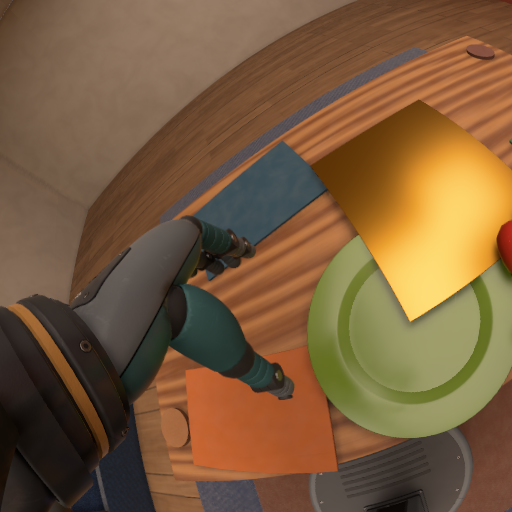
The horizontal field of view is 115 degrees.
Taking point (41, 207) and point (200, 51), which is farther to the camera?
point (41, 207)

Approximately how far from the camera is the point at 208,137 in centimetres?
205.9

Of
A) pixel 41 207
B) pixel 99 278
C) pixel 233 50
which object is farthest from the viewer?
pixel 41 207

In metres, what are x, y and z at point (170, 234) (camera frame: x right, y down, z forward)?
(-0.040, -0.010, 0.114)

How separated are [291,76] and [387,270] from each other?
210.6 centimetres

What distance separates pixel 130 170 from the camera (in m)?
3.02

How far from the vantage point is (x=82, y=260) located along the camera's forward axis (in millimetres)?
2822

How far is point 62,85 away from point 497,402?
443.0 cm

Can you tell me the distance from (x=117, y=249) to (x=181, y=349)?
8.124 feet

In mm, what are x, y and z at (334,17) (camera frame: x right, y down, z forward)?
(949, -2883, 2030)

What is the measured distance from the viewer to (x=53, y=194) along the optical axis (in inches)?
121.86

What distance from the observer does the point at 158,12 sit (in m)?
1.83

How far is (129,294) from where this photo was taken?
7.9 cm

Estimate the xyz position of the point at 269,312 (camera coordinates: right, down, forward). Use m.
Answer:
(0.026, 0.111, 0.492)

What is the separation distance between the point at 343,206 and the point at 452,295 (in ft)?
0.85

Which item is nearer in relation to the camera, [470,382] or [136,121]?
[470,382]

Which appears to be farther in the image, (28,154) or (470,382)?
(28,154)

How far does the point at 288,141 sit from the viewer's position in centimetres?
67.0

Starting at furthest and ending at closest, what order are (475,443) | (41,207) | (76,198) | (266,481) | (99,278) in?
(76,198) → (41,207) → (266,481) → (475,443) → (99,278)

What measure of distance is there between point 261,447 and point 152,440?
117.4cm

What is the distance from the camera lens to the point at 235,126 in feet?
6.17

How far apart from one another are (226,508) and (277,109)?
239.4cm

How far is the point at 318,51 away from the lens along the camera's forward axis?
1782 millimetres
